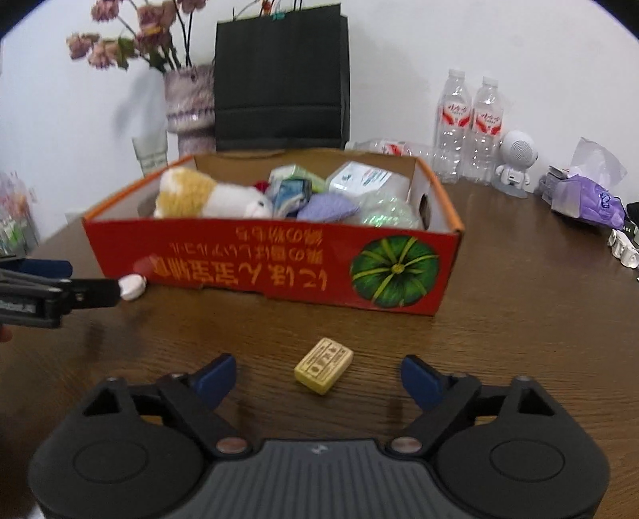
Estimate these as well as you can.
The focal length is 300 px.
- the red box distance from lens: 20.9 centimetres
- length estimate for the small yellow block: 3.5 centimetres
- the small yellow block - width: 2.4 centimetres
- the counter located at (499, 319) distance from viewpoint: 21.5 centimetres
